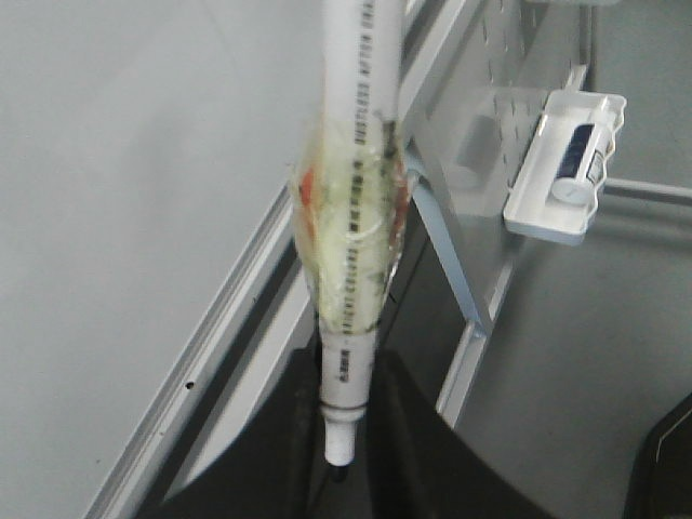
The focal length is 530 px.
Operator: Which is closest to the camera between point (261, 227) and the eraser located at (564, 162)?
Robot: Pretty sure it's point (261, 227).
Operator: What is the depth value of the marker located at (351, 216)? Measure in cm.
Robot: I'd estimate 8.7 cm.
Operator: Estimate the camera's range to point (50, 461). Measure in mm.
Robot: Point (50, 461) sits about 161 mm away.
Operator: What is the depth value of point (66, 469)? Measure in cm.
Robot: About 16.6 cm from the camera.
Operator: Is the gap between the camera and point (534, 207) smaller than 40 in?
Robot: Yes.
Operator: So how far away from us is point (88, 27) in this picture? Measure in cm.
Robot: Point (88, 27) sits about 14.6 cm away.
